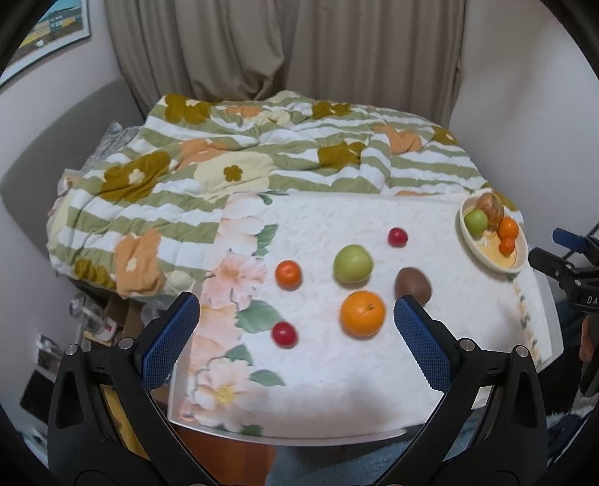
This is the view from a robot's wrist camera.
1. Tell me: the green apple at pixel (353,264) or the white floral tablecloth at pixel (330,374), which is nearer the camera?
Pretty sure it's the white floral tablecloth.
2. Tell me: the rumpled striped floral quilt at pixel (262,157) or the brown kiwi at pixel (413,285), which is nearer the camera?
Pretty sure it's the brown kiwi.
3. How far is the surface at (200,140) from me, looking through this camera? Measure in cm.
The surface at (200,140) sits about 84.0 cm away.
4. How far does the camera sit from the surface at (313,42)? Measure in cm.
Depth: 99.5 cm.
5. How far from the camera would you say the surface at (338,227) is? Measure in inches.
I'd say 15.3 in.
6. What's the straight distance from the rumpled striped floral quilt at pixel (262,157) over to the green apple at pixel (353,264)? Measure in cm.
Best guess: 59.6 cm.
